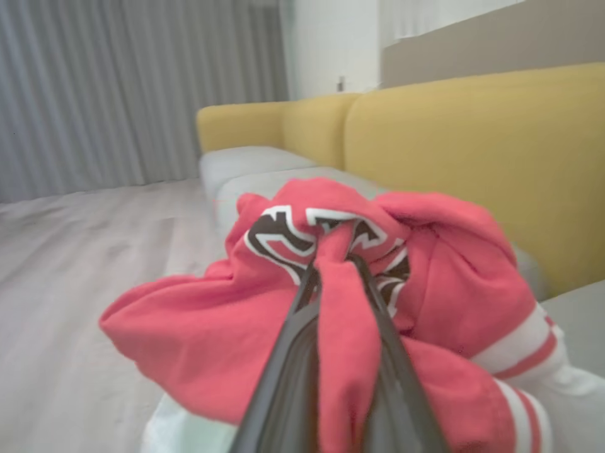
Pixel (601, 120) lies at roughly 0.46 meters from the camera.
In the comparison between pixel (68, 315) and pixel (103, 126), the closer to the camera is pixel (68, 315).
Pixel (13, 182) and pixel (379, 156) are 3.40 meters apart.
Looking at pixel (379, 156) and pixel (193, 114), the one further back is pixel (193, 114).
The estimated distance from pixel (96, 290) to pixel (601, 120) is 1.61 meters.
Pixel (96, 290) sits 1.28 meters from the camera.
